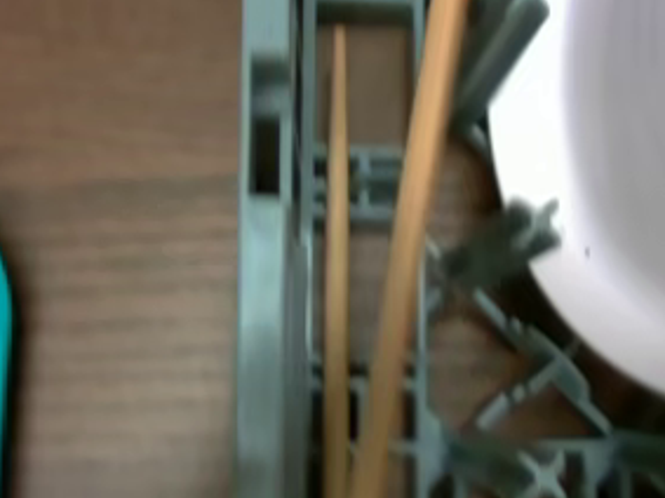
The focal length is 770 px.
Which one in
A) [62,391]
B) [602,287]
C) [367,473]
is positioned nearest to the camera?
[602,287]

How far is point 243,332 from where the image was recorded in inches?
5.56

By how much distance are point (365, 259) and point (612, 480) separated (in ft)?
0.328

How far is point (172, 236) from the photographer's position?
0.246 m

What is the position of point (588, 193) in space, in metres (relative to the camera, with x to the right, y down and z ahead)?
(0.067, -0.014, 0.195)

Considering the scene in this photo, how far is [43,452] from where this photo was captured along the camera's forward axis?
0.232 m

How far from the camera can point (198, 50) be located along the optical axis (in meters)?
0.257

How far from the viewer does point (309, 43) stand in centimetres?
23.8

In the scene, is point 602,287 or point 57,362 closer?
point 602,287

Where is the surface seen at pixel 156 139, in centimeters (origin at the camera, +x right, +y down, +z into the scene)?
(-5.6, -3.5, 25.1)

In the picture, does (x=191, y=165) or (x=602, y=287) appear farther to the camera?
(x=191, y=165)

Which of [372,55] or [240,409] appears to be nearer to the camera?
[240,409]

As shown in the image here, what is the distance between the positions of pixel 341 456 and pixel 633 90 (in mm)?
126

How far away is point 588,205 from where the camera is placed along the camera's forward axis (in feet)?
0.637

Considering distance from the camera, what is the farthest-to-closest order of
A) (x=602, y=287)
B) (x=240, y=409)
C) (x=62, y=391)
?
(x=62, y=391) > (x=602, y=287) > (x=240, y=409)

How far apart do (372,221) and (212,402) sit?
75 millimetres

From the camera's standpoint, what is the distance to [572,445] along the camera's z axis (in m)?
0.222

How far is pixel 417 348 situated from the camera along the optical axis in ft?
0.746

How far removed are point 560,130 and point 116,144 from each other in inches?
5.42

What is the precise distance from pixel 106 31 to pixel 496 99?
131 millimetres

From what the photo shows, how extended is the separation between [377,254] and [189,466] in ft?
0.285

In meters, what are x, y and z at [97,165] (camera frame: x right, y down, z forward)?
(-0.074, -0.026, 0.248)

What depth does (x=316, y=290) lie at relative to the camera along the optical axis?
229 mm
